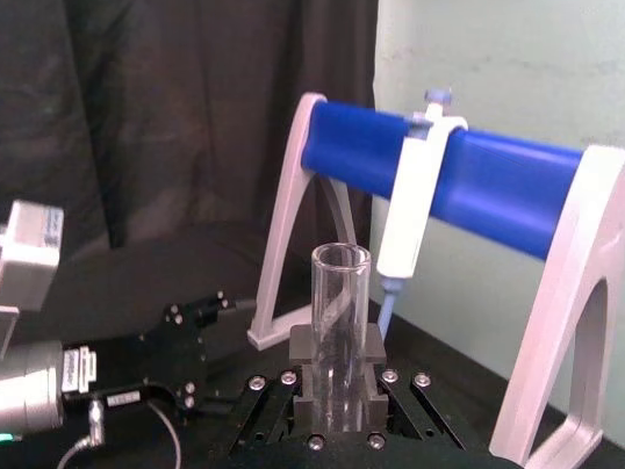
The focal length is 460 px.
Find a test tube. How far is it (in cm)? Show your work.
Position in the image: (330, 255)
Endpoints: (313, 338), (365, 338)
Apparent size = 365 − 313 = 52 px
Physical size ≈ 1.6 cm
Depth = focal length × physical size / apparent size = 460 × 1.6 / 52 = 14.2 cm
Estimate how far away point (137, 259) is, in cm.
71.6
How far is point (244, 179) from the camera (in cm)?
85.2
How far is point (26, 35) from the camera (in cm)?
57.9
